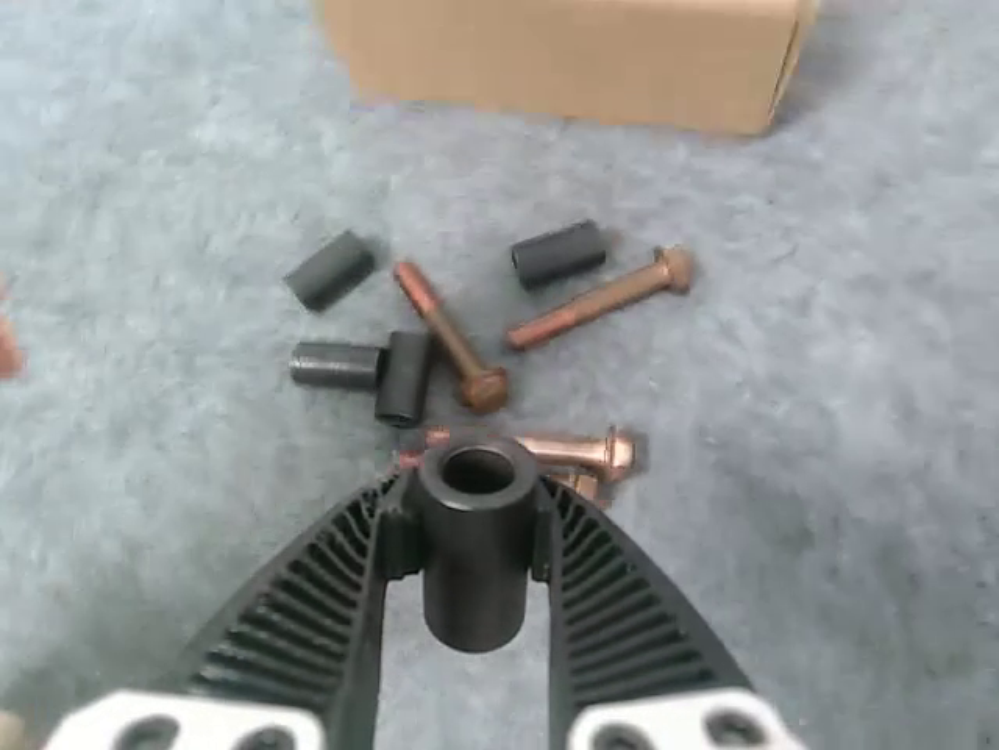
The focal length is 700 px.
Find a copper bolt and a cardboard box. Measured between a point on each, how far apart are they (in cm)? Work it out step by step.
Copper bolt: at (484, 386), depth ≈ 25.2 cm
Cardboard box: at (689, 63), depth ≈ 26.5 cm
Difference in the image plane ≈ 14.3 cm
Depth difference = 26.5 − 25.2 = 1.3 cm
Distance = √(difference in the image plane² + depth difference²) = √(14.3² + 1.3²) = 14.4 cm
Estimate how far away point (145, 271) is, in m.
0.31
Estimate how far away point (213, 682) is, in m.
0.08
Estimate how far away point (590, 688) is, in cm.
8.5
